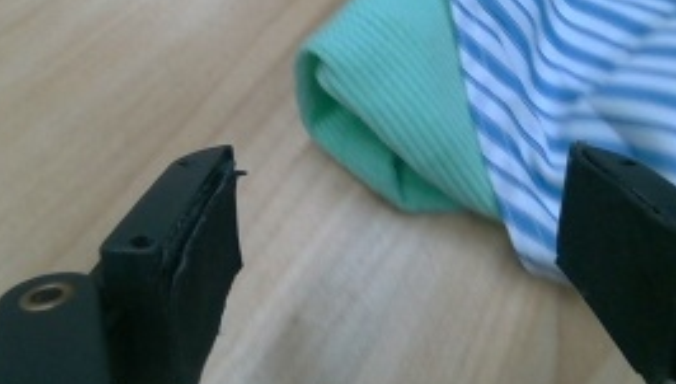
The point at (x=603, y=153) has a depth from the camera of 9.3 centimeters.
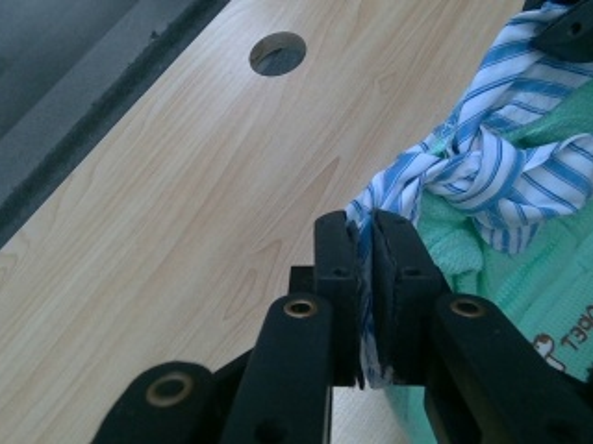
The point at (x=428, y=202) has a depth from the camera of 11.3 centimeters.
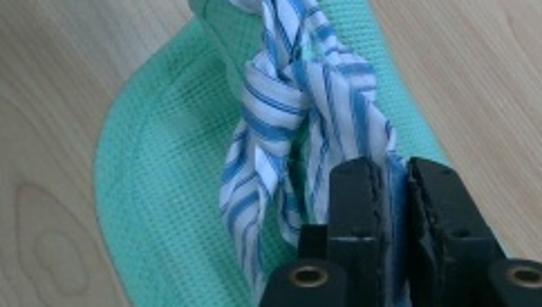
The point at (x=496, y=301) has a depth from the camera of 5.8 centimeters.
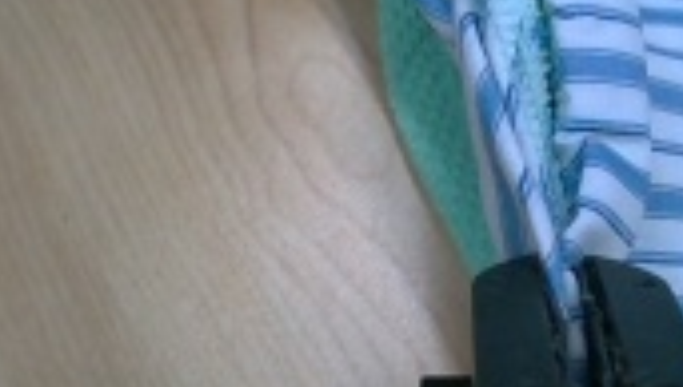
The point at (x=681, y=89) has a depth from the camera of 11.9 centimeters.
